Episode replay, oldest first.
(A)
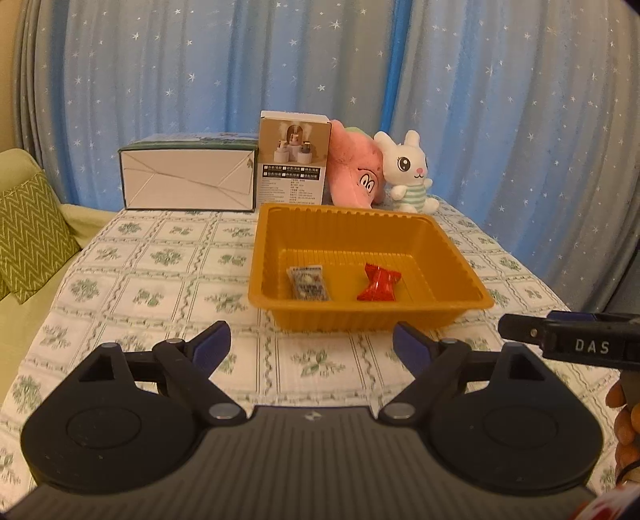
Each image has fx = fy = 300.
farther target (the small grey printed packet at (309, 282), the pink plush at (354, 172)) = The pink plush.
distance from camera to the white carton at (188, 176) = 51.5 cm.
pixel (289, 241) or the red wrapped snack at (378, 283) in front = The red wrapped snack at (378, 283).
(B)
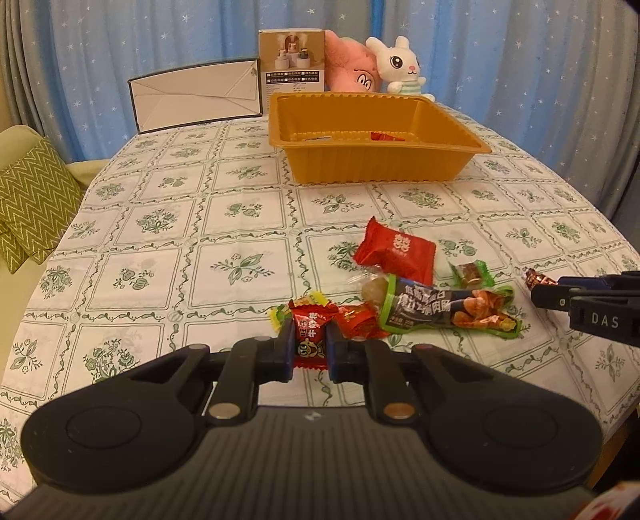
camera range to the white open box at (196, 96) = 51.2 cm.
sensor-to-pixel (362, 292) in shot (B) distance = 22.3 cm.
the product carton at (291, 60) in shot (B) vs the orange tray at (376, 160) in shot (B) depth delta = 19.2 cm.
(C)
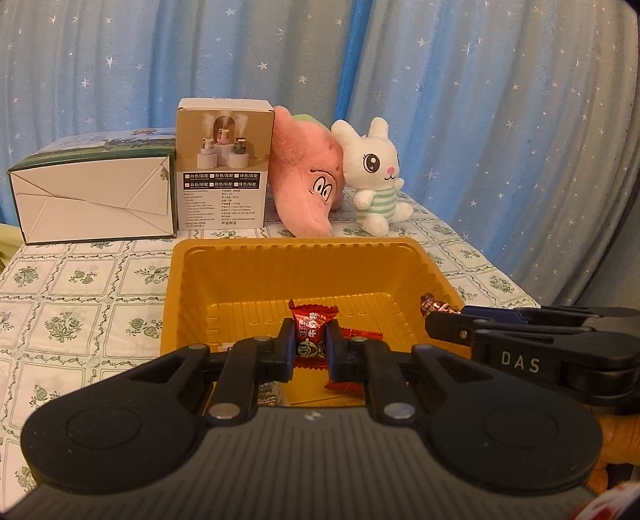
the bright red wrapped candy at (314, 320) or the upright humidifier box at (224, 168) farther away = The upright humidifier box.
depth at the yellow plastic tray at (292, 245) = 30.4 cm.
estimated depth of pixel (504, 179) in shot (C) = 72.3 cm.
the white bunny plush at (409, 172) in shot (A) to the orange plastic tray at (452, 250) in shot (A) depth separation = 17.8 cm.
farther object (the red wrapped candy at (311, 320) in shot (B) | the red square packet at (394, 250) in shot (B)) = The red square packet.
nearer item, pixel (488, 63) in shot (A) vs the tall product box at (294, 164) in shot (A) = The tall product box at (294, 164) in shot (A).
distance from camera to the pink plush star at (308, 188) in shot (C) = 44.2 cm.
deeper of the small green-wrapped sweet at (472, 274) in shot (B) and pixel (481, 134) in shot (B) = Pixel (481, 134) in shot (B).
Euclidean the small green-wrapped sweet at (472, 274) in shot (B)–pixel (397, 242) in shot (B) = 7.1 cm.
